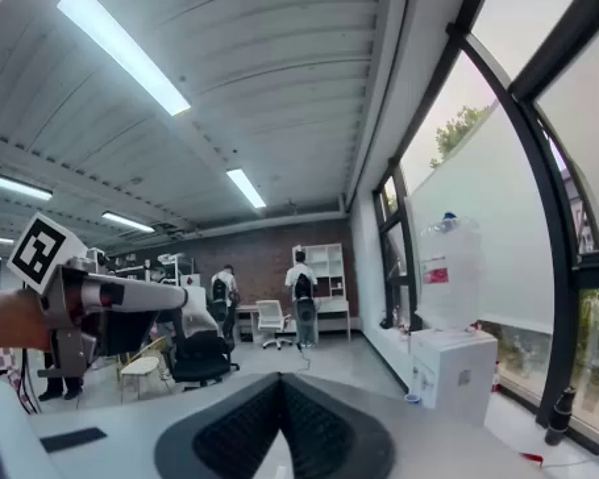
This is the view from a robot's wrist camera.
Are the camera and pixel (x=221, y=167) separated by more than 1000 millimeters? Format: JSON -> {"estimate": true}
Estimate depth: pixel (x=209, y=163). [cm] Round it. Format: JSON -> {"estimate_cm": 243}
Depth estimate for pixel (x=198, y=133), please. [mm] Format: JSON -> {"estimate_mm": 2085}
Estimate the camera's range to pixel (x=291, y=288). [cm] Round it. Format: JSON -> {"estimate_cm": 347}
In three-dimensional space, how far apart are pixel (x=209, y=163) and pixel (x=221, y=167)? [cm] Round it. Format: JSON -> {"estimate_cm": 29}
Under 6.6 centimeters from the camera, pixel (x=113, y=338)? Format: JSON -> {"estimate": false}
